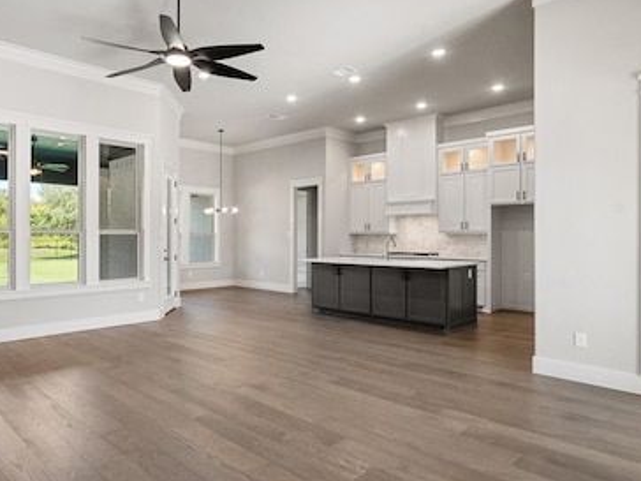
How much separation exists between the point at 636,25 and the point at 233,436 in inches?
163

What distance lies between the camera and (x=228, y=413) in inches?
121

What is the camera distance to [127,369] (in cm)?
397

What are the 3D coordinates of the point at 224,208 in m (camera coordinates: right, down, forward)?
(-2.16, -0.69, 10.02)

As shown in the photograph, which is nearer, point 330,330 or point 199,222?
point 330,330

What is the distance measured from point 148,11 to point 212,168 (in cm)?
623

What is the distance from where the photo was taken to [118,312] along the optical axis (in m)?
5.84

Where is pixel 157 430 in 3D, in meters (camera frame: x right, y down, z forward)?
(-1.01, 1.16, 2.75)

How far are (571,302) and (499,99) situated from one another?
4.53 m

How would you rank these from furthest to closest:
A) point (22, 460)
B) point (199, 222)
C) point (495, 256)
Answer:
point (199, 222) → point (495, 256) → point (22, 460)

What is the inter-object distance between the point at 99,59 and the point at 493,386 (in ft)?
17.6

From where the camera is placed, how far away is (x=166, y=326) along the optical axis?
5.86 meters

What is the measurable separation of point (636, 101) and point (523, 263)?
4.46 metres

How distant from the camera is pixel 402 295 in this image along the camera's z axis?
20.4 ft

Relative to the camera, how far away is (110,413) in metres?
2.97

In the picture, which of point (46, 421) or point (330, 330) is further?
point (330, 330)

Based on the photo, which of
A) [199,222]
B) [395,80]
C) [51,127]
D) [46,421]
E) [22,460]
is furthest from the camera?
[199,222]

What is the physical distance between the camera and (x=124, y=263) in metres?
6.05

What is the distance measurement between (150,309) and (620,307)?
521 cm

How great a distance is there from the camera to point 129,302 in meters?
5.97

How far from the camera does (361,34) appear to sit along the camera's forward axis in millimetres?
5048

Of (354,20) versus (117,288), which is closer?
(354,20)

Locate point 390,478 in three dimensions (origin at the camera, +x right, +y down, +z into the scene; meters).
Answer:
(0.32, 1.16, 2.33)
